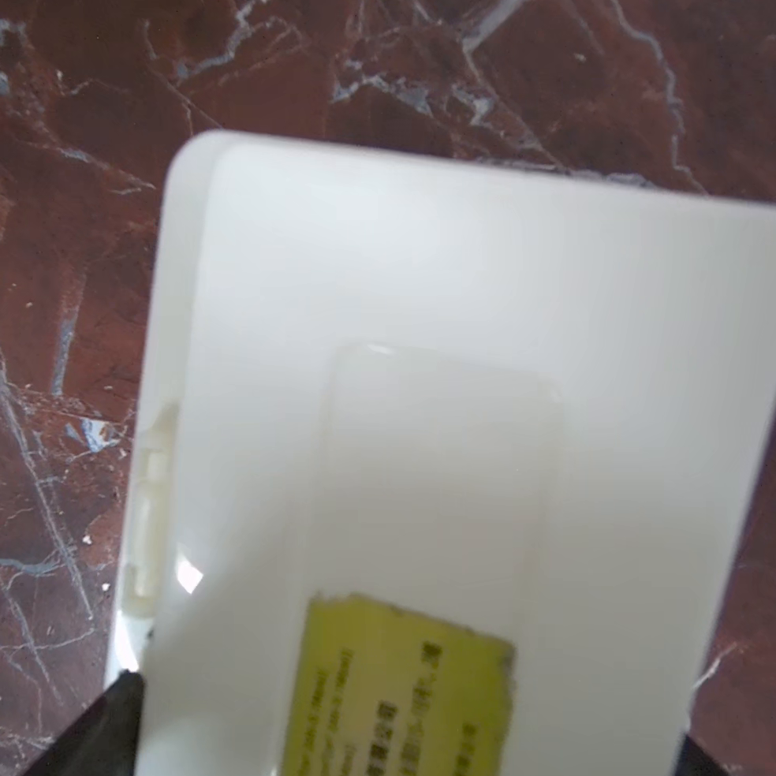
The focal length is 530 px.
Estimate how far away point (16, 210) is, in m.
0.164
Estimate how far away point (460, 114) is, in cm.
15.3
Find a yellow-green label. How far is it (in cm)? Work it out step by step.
Location: (404, 680)
Opposite edges: (289, 725), (499, 761)
Apparent size = √((499 − 289)² + (761 − 725)²) = 213 px
True size ≈ 2.9 cm
Distance = focal length × true size ÷ apparent size = 530 × 2.9 ÷ 213 = 7.2 cm
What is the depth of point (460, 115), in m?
0.153
